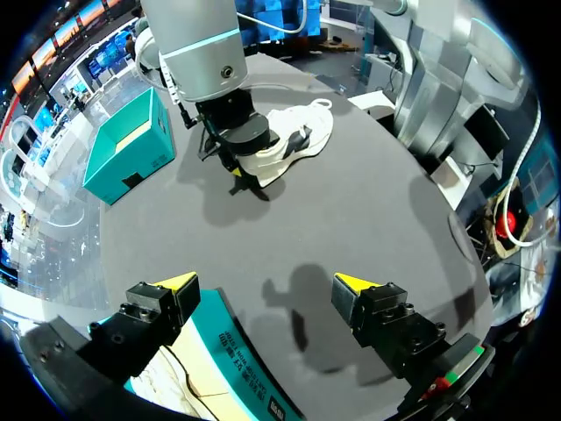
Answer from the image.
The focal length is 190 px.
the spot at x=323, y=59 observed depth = 232.6cm
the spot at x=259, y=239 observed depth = 36.9cm
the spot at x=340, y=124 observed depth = 48.1cm
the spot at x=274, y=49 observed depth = 229.0cm
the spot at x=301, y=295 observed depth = 31.6cm
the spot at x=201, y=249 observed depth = 37.1cm
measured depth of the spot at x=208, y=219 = 39.7cm
